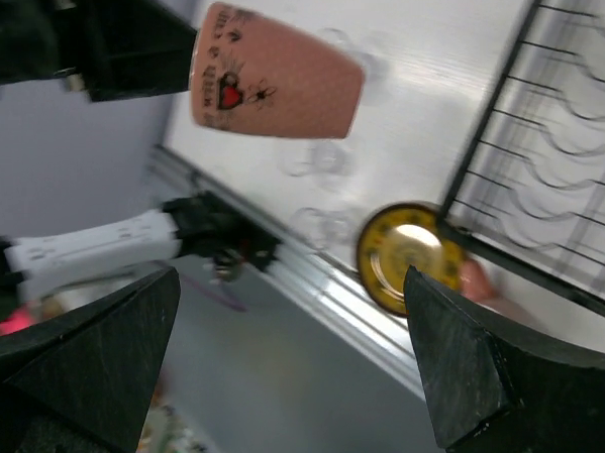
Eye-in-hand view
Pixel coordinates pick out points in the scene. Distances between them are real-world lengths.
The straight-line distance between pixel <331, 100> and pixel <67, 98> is 65 cm.
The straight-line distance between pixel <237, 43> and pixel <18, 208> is 71 cm.
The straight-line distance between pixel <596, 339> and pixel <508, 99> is 27 cm.
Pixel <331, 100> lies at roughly 21 cm from the camera.
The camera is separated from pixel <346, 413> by 60 cm.
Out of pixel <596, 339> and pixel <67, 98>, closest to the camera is pixel <596, 339>.
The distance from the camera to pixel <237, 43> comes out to 20 cm.
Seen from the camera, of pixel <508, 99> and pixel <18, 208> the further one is pixel <18, 208>.
